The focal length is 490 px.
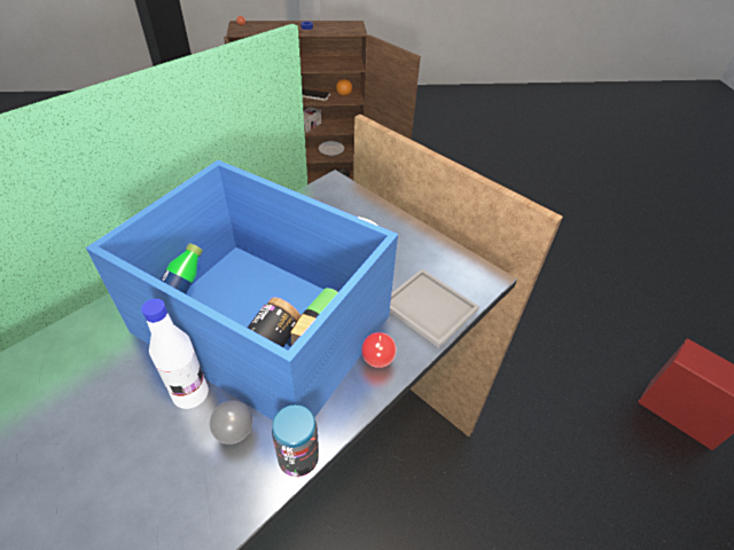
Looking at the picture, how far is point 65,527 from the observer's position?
690 mm

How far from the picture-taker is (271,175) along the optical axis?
135.1 cm

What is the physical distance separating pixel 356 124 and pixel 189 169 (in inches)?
17.55

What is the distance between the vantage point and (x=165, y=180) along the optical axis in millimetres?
1111

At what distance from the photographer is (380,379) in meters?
0.876

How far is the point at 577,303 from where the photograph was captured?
219.9 centimetres

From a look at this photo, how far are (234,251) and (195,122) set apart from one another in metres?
0.303

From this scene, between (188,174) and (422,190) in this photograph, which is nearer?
(188,174)

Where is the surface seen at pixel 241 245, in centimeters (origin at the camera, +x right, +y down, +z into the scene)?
(-27.9, -6.5, 108.0)

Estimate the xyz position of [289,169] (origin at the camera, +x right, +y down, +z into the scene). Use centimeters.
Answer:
(-22.1, -30.3, 139.0)

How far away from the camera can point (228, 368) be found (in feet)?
2.525

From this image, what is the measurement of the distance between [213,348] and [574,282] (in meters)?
1.958

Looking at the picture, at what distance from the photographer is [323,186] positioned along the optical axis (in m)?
1.273

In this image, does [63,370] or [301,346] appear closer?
[301,346]

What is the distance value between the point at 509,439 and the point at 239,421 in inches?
49.87

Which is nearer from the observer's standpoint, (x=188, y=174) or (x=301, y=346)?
(x=301, y=346)

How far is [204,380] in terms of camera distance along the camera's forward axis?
32.60 inches
